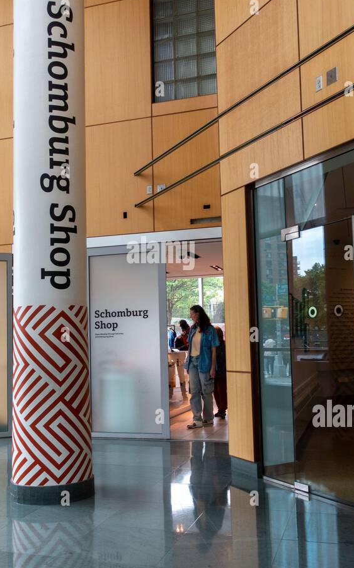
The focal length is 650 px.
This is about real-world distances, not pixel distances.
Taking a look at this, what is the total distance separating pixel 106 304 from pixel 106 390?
1.23 m

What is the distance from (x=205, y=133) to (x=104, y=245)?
2.14 meters

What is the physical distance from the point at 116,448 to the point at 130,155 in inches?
163

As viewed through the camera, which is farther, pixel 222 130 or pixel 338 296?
pixel 222 130

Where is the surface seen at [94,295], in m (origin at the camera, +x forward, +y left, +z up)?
(9.44, 1.20, -0.17)

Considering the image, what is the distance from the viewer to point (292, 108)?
563 cm

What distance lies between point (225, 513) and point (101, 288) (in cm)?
484

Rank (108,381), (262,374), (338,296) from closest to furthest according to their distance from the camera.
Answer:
(338,296) → (262,374) → (108,381)

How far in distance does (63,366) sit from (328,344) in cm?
227

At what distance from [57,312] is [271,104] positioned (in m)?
2.69

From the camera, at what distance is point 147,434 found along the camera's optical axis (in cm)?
896

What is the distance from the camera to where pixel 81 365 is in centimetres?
582

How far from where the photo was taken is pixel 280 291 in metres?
5.94

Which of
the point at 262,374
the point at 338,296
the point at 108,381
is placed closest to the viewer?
the point at 338,296

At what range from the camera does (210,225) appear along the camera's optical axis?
8880 millimetres

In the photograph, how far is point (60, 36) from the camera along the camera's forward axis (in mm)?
5834

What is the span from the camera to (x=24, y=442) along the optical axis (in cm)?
558

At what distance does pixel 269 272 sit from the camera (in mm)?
6110

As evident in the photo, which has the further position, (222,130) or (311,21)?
(222,130)

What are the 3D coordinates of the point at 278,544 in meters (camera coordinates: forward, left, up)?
(4.37, -0.68, -1.74)

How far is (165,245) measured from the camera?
919 cm

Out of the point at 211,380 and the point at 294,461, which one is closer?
the point at 294,461

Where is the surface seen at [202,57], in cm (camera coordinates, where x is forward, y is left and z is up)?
(916, -36, 319)
